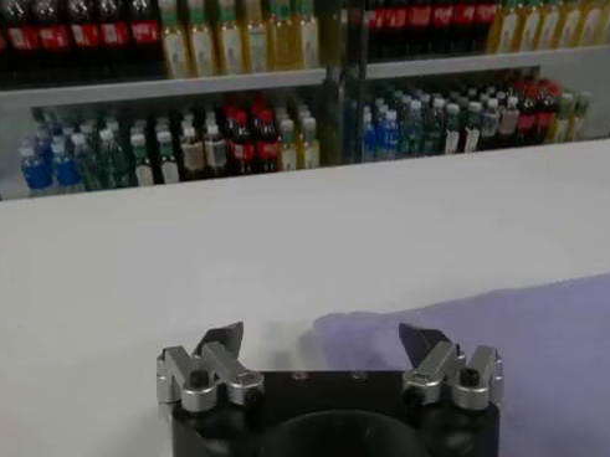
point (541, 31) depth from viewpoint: 128.0cm.
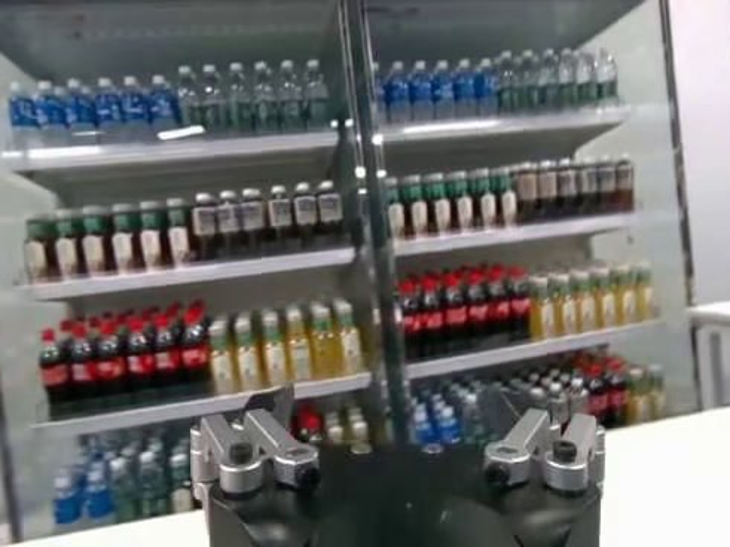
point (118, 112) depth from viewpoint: 130.0cm.
